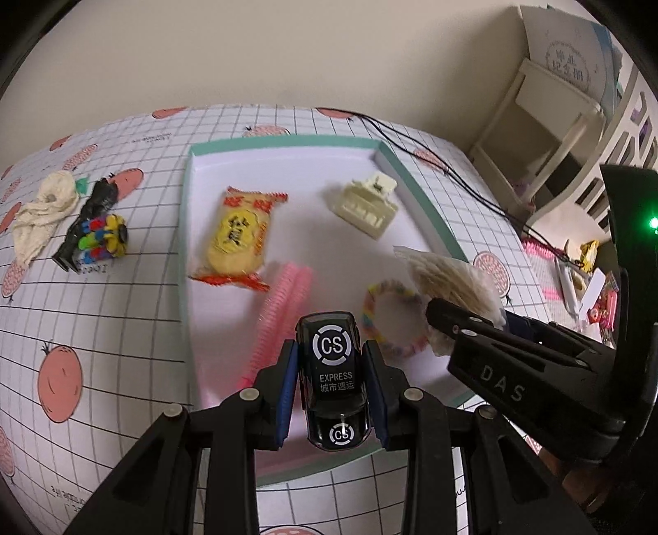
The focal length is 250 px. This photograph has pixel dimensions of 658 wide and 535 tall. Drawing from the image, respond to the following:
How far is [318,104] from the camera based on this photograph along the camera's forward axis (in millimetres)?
368

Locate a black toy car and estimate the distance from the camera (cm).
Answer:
[334, 382], 10.1 cm

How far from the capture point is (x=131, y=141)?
24.6 cm

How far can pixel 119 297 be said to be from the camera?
151 millimetres

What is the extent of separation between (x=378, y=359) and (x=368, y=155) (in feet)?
0.897

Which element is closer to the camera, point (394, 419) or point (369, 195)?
point (394, 419)

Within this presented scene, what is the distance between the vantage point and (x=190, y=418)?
0.218ft

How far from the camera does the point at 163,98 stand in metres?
0.266

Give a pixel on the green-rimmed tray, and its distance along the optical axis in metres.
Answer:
(288,144), 0.250 metres

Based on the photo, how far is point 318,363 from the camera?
10.4cm

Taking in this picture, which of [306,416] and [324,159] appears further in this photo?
[324,159]

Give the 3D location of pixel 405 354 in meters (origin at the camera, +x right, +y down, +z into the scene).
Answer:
(0.058, 0.050, 0.174)

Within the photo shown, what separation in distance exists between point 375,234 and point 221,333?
5.88 inches

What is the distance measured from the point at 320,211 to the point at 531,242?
356 mm

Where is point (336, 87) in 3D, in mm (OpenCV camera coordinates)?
(18, -348, 345)

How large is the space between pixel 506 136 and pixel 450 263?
0.478m

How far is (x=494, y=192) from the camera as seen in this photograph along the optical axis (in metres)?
0.389

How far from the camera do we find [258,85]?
0.310 meters
